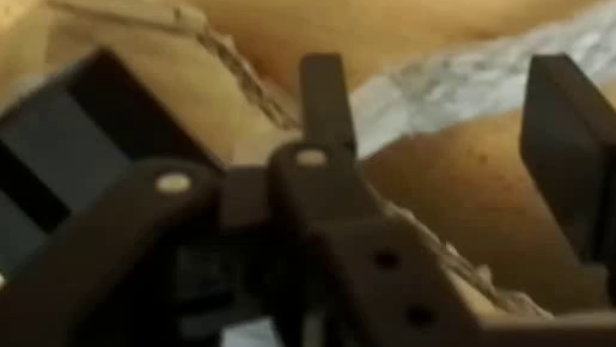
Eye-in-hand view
The cardboard at pixel column 190, row 84 is at a depth of 20.8 cm.
From the lens, the surface at column 416, row 102 is about 22.1 cm away.
Of the surface at column 63, row 274 and the surface at column 339, row 40, the one sitting further away is the surface at column 339, row 40.
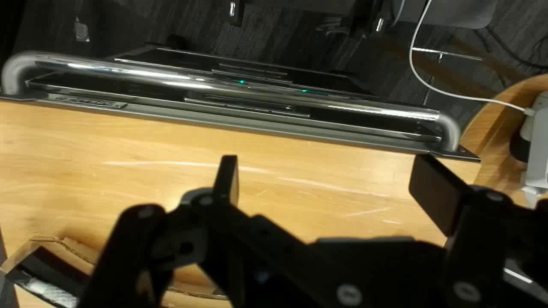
The surface at column 79, row 240 is at a depth of 50.1 cm.
From the lens, the surface at column 270, row 140 is about 43.9 cm away.
Of the surface at column 47, row 47 and the surface at column 472, row 85, the one sitting further away is the surface at column 47, row 47.
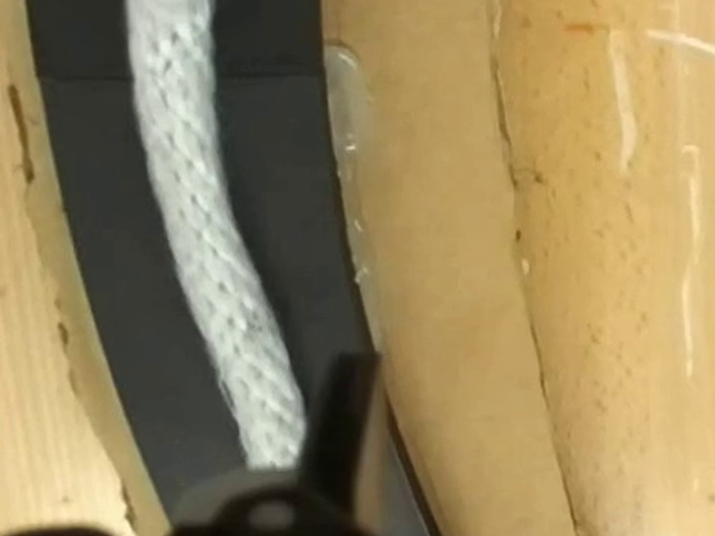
The surface at column 25, row 389 is at a depth of 37.4 cm.
From the lens, the black platform at pixel column 276, row 152 is about 27.1 cm away.
Of the surface at column 652, row 365 and the surface at column 406, row 261, the one sitting further away is the surface at column 652, row 365.
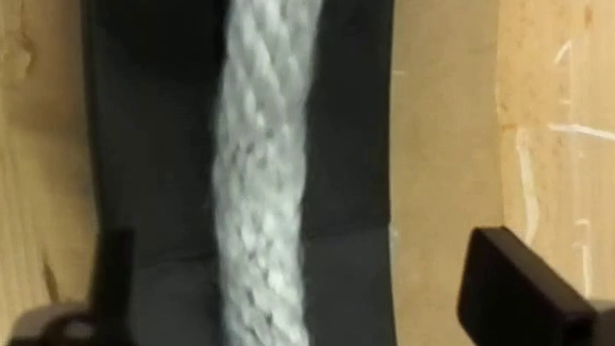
The platform at pixel column 158, row 71 is at a depth of 15.2 cm.
From the lens, the surface at column 158, row 208 is about 15.6 cm away.
Of the surface at column 235, row 81 and the surface at column 372, row 166, the one sitting further away is the surface at column 372, row 166.
